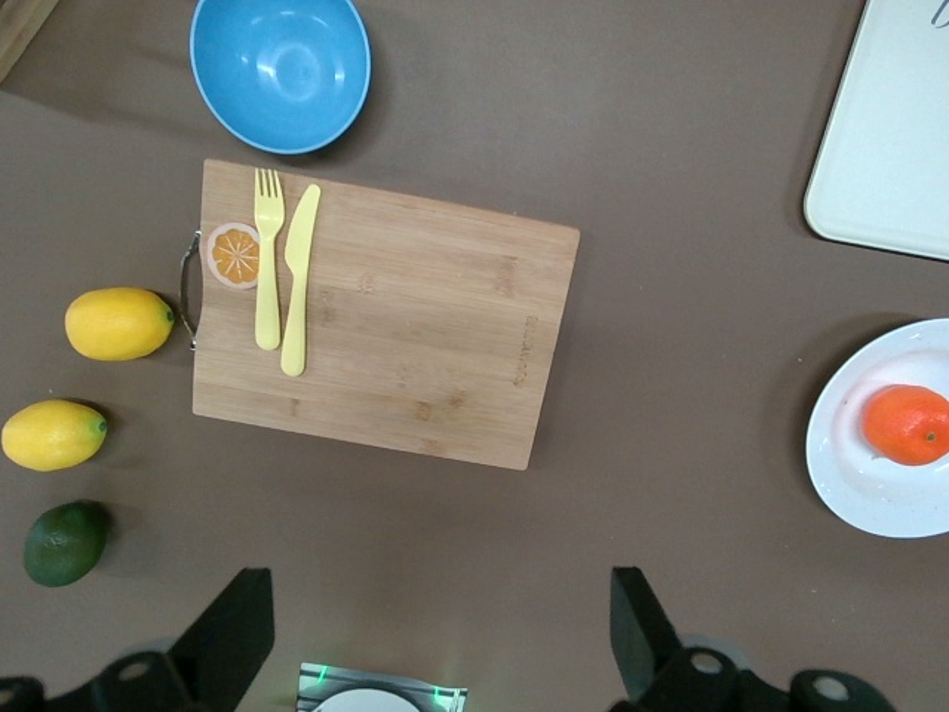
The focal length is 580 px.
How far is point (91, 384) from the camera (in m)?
0.555
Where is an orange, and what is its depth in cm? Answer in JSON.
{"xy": [905, 422], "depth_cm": 52.9}
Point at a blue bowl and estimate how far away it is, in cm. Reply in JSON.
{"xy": [278, 66], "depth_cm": 46.9}
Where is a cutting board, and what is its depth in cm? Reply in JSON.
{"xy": [436, 297], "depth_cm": 51.8}
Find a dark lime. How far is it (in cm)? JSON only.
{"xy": [64, 548], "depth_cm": 54.2}
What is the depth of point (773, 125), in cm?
49.2
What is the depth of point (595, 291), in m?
0.531
